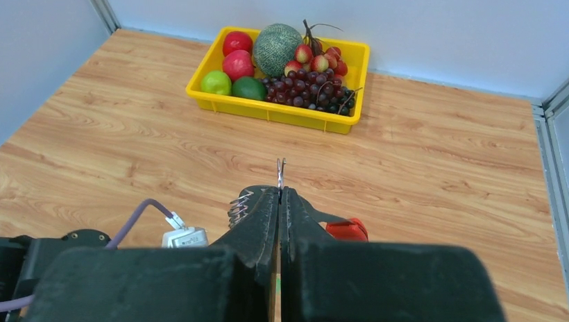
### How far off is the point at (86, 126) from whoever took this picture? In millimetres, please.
Approx. 663 mm

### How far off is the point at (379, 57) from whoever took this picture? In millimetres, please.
Approx. 729 mm

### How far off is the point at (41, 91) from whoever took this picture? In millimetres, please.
Approx. 735 mm

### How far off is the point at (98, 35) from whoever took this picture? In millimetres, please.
Approx. 857 mm

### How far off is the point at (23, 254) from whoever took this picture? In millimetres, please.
Approx. 290 mm

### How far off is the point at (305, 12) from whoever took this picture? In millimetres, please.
Approx. 691 mm

